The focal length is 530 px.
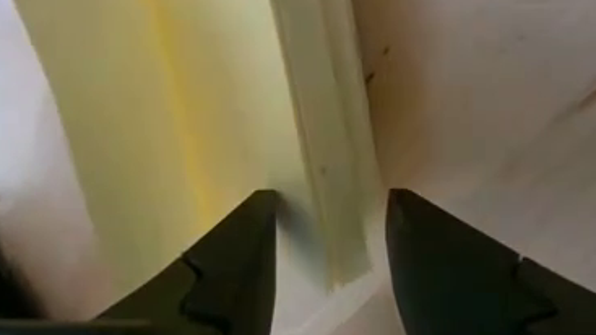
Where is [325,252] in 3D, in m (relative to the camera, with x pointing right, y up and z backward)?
(0.005, -0.017, -0.108)

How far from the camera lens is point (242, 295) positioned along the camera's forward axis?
65mm

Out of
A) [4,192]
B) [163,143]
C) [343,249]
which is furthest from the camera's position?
[4,192]

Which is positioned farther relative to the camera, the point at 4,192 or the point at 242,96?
the point at 4,192

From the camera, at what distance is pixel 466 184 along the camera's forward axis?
4.72 inches

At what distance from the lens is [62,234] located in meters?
0.236

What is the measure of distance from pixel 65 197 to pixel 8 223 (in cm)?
6.5

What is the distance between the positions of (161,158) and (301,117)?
49 mm

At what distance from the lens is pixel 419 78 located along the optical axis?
0.384ft

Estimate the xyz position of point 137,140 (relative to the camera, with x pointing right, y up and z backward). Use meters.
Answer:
(-0.041, 0.007, -0.132)

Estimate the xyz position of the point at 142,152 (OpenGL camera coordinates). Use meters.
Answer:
(-0.040, 0.004, -0.133)

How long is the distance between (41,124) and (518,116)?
0.187 metres

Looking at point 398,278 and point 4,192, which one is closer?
point 398,278

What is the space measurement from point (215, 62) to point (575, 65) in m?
0.072

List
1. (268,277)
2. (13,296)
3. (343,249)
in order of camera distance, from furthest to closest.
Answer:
(13,296)
(343,249)
(268,277)

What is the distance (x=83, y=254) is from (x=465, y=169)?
0.576 ft

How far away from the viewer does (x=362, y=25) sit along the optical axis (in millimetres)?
120

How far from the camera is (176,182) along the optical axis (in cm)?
13.7

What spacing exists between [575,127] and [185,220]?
0.308ft

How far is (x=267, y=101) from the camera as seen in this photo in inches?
4.17

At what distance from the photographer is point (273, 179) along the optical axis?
112mm

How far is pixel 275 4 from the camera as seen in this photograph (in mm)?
97

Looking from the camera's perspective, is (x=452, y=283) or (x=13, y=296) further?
(x=13, y=296)
